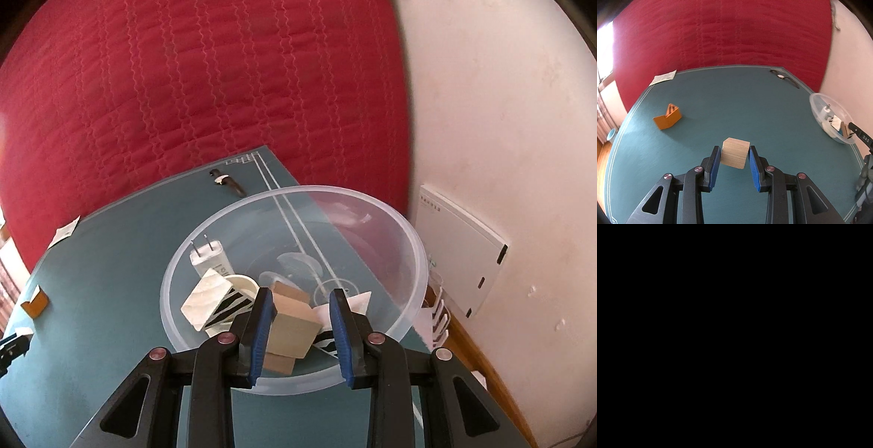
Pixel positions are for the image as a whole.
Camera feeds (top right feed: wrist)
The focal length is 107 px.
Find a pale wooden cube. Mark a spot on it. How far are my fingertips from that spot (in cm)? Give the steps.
Where the fingertips would meet: at (735, 149), depth ≈ 13.1 cm
Pale wooden cube: at (735, 154), depth ≈ 11.5 cm
Ahead = object depth - fingertip depth = 11.5 - 13.1 = -1.6 cm
Right of the fingertips ≈ -0.1 cm
Down from the fingertips ≈ 0.2 cm
Total distance = sqrt(ahead^2 + right^2 + down^2) = sqrt((-1.6)^2 + (-0.1)^2 + 0.2^2) = 1.6 cm
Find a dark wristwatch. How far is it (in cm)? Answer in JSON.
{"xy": [783, 78], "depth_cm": 41.9}
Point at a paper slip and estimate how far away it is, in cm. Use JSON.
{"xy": [663, 78], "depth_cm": 41.0}
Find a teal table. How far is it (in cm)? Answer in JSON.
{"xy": [717, 103], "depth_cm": 27.9}
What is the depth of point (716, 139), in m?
0.200
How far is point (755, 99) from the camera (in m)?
0.298
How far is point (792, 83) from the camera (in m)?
0.401
